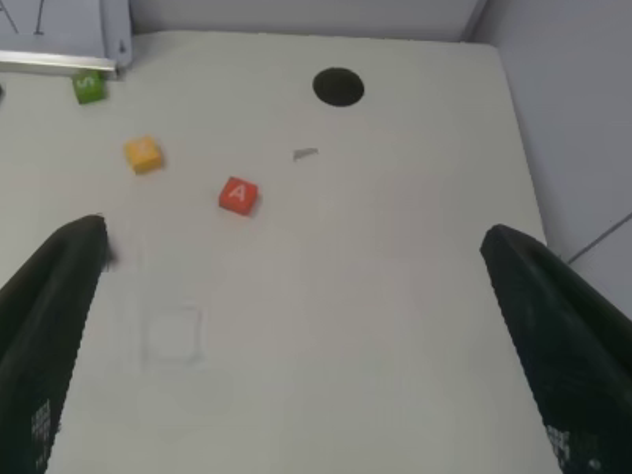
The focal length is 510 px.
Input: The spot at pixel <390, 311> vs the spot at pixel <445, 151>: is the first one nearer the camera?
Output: yes
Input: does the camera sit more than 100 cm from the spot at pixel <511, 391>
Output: no
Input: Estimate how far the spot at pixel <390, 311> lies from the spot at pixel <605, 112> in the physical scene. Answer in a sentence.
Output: The Euclidean distance from the spot at pixel <605, 112> to the spot at pixel <390, 311> measures 25.6 cm.
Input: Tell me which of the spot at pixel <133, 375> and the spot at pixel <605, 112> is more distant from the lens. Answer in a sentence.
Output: Comparing the spot at pixel <133, 375> with the spot at pixel <605, 112>, the object at greater depth is the spot at pixel <605, 112>.
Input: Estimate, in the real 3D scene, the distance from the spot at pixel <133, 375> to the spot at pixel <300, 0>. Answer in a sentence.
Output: As the crow flies, the spot at pixel <133, 375> to the spot at pixel <300, 0> is 45.1 cm.
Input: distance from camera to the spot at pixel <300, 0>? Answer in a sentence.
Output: The depth of the spot at pixel <300, 0> is 59.9 cm.
